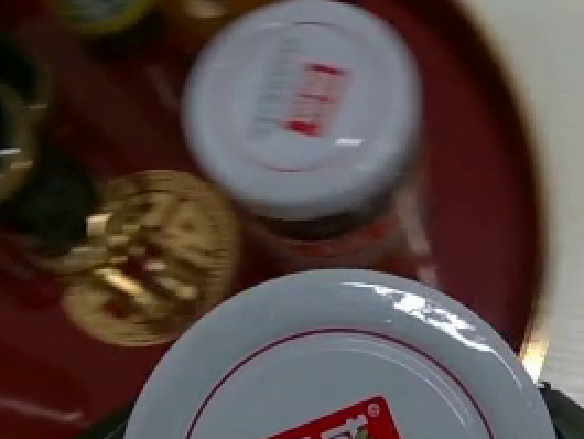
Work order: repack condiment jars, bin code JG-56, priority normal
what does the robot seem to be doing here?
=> It looks like it's handling a white-lidded container, maybe picking it up or placing it, but one frame doesn't confirm which.
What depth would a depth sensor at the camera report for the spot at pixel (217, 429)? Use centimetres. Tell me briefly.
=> Maybe 11.7 cm.
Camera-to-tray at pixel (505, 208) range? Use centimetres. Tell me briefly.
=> Looks like 31.0 cm.
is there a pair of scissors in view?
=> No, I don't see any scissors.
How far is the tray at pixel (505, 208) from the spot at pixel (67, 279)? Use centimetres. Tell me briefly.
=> Straight line: 16.8 cm.
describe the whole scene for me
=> A dark red surface with a gold-coloured rim holds a jar with a white lid, a round gold openwork piece and some dark items. Another white lid with a red label fills the bottom of the frame, close to the camera. The image is a bit blurry, with a pale surface off to the right.
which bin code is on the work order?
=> JG-56
